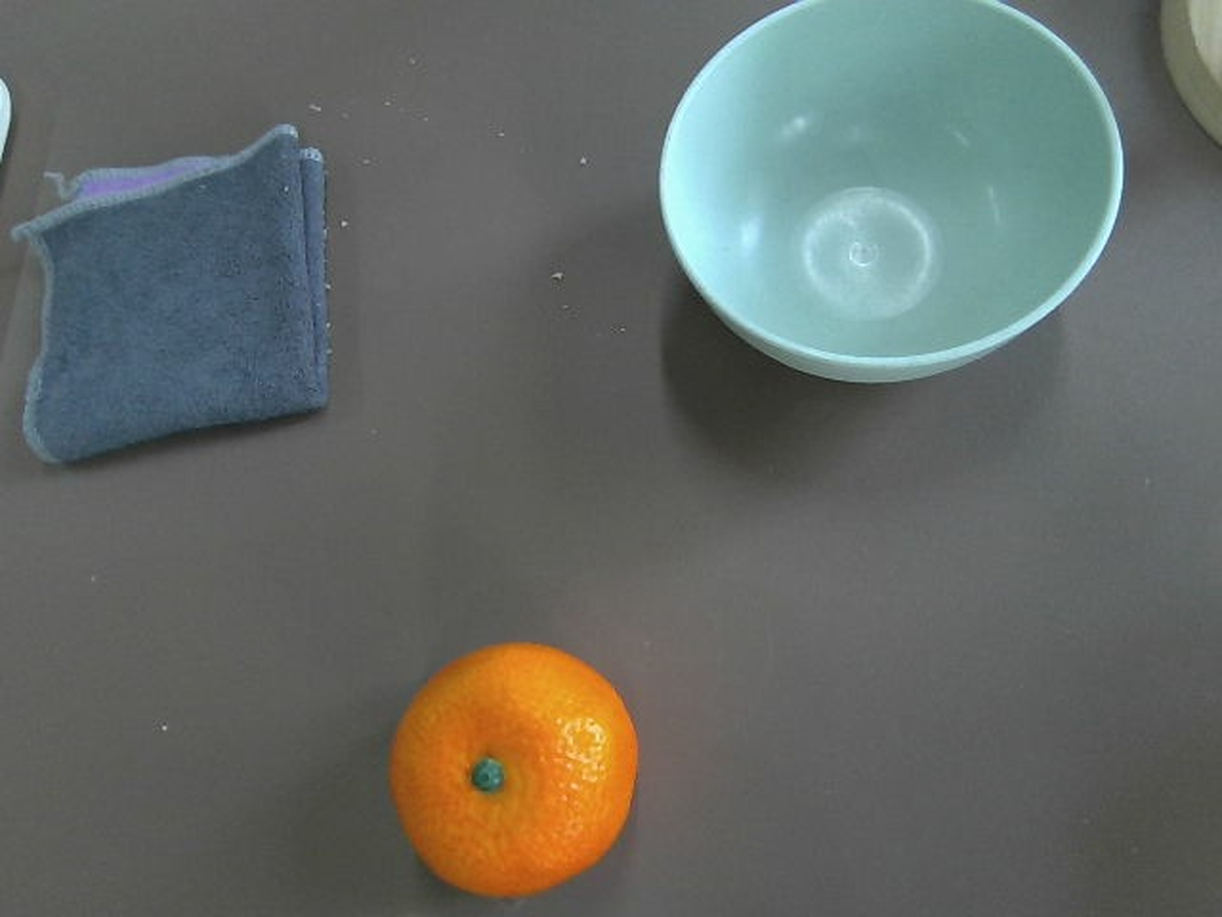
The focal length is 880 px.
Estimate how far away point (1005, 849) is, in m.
0.259
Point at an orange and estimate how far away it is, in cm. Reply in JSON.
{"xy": [512, 770], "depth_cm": 23.8}
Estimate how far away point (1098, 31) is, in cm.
33.0
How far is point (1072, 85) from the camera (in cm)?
26.7
